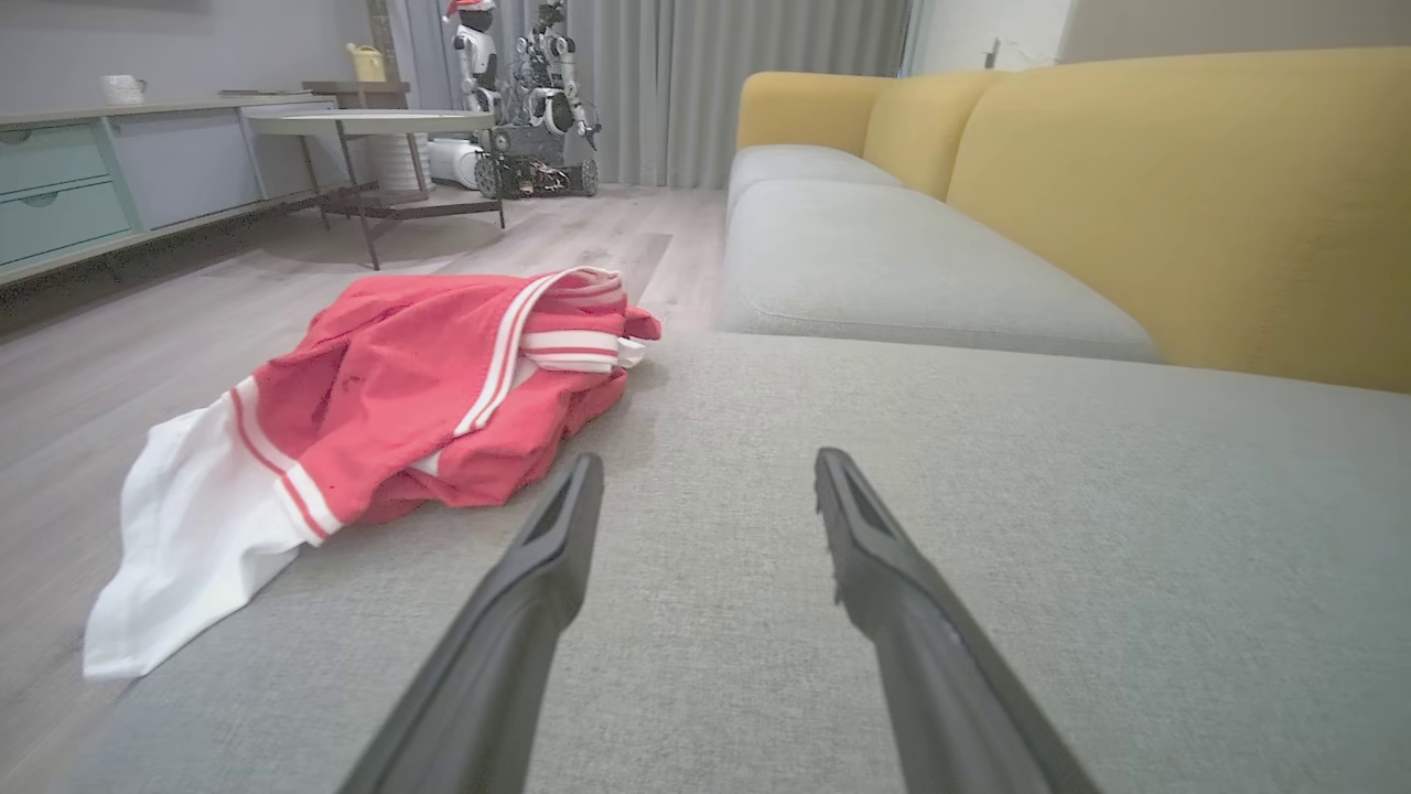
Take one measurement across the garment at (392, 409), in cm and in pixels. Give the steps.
Actual span ≈ 28.8 cm
Opposite edges: (121, 540), (628, 296)
Apparent span = √((628 - 121)² + (540 - 296)²) = 563 px
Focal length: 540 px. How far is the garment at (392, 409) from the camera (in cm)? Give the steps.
Depth = focal length · actual span / apparent span = 540 · 28.8 / 563 = 27.6 cm
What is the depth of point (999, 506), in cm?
28.9
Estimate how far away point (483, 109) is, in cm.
315.8
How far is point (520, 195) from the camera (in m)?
3.04
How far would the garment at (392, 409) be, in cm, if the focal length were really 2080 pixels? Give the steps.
Depth = focal length · actual span / apparent span = 2080 · 28.8 / 563 = 106.4 cm
